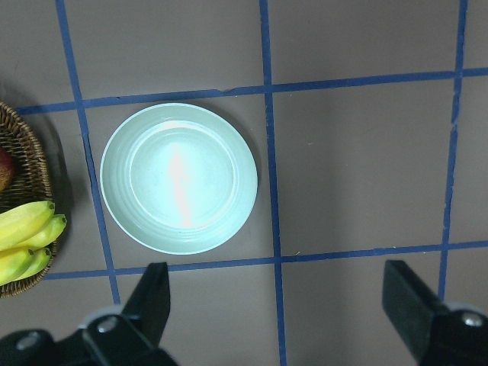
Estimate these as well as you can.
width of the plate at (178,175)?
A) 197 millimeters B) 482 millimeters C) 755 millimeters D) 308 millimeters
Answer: A) 197 millimeters
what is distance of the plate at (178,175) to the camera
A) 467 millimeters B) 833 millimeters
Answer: A) 467 millimeters
